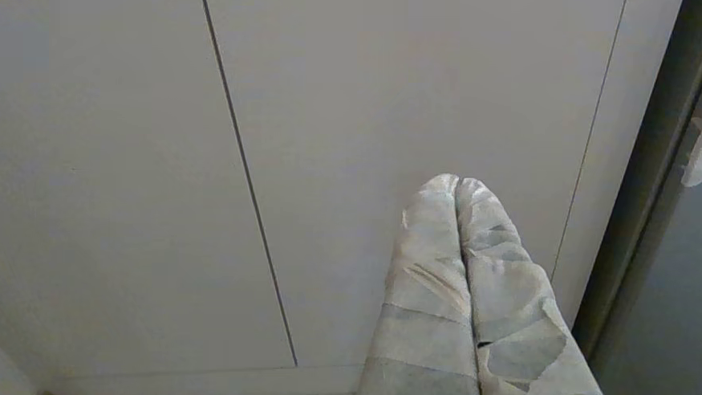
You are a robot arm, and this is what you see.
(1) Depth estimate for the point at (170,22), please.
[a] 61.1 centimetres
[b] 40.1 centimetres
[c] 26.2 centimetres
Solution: a
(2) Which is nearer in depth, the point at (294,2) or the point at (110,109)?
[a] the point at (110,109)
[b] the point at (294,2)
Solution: b
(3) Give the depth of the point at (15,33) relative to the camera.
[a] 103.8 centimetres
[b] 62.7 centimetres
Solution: b
